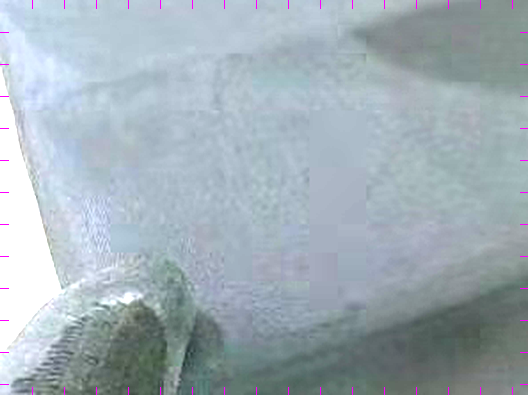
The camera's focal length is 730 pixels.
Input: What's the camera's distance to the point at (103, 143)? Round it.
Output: Estimated at 0.14 metres.
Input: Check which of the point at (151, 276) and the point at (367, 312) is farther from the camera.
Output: The point at (367, 312) is more distant.
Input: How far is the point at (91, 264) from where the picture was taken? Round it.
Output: Roughly 0.12 metres from the viewpoint.
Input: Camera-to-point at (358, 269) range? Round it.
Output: The point at (358, 269) sits about 0.13 metres away.
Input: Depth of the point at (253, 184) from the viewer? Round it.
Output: Maybe 0.14 metres.
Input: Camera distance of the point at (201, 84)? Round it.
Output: About 0.15 metres from the camera.
